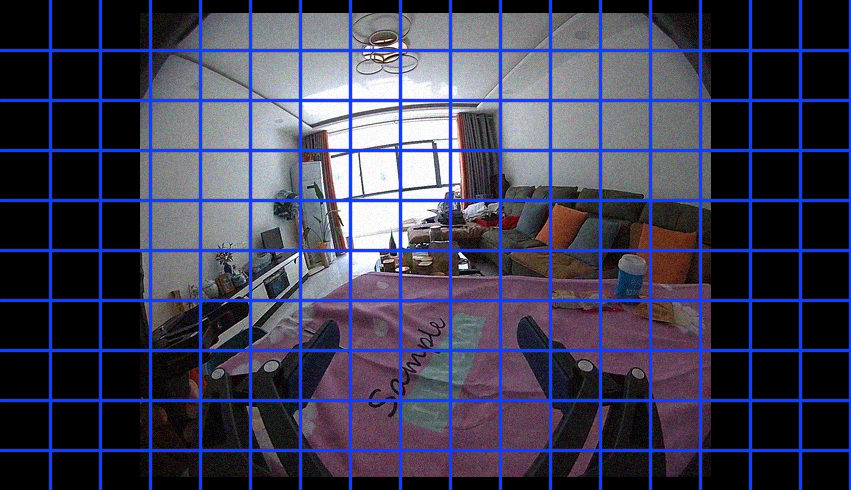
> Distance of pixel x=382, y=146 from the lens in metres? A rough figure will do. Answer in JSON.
{"answer_m": 4.1}
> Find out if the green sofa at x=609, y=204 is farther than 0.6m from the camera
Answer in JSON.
{"answer": true}
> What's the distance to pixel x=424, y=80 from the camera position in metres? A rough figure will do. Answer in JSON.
{"answer_m": 1.9}
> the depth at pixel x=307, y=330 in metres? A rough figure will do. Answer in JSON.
{"answer_m": 0.3}
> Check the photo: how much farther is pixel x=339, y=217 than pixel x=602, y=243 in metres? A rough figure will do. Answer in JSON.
{"answer_m": 2.2}
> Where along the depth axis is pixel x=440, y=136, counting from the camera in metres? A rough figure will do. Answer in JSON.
{"answer_m": 4.2}
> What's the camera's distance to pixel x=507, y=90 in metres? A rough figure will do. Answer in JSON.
{"answer_m": 2.1}
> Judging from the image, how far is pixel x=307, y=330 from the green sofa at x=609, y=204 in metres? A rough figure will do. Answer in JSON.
{"answer_m": 1.7}
